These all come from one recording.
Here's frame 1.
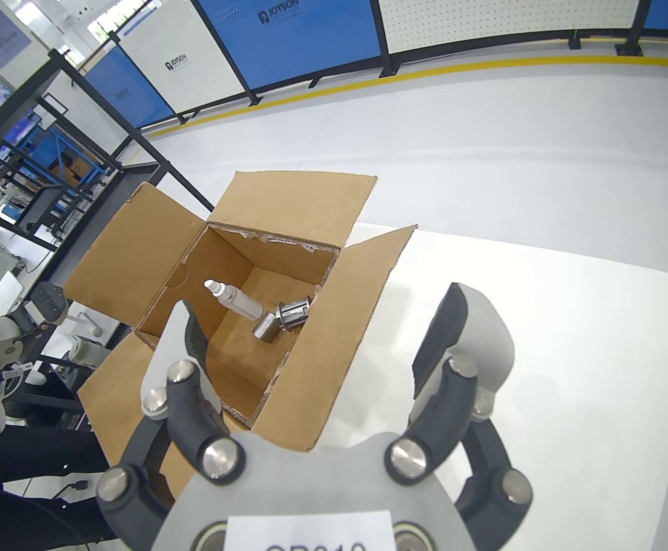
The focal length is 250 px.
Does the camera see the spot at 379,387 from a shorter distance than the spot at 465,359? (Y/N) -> N
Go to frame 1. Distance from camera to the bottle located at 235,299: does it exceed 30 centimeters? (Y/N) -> Y
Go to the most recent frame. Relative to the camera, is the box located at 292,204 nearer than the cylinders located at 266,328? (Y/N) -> Y
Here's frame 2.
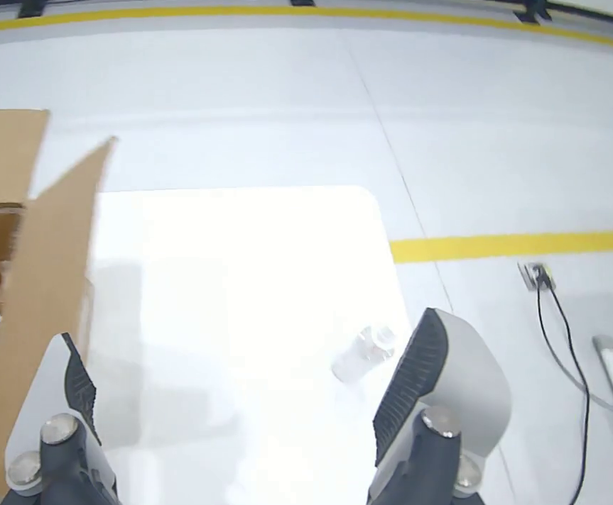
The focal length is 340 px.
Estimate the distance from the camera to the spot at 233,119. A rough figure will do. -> 151 centimeters
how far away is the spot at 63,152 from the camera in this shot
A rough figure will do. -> 125 centimeters
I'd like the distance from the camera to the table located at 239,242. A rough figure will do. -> 47 centimeters
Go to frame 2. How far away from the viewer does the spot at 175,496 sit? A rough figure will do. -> 30 centimeters
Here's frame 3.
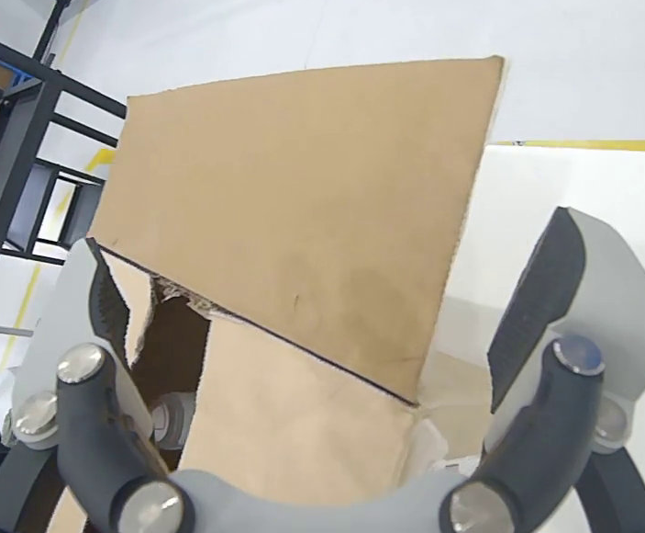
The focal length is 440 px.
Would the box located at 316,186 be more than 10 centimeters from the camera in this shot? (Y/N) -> Y
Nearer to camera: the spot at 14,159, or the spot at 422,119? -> The spot at 422,119
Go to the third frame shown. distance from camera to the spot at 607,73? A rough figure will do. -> 81 centimeters
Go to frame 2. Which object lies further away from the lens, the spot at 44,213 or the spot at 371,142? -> The spot at 371,142
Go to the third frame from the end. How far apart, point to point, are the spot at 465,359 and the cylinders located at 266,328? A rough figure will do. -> 42 centimeters
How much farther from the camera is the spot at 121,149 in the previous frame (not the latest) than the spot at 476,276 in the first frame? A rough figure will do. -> 93 centimeters
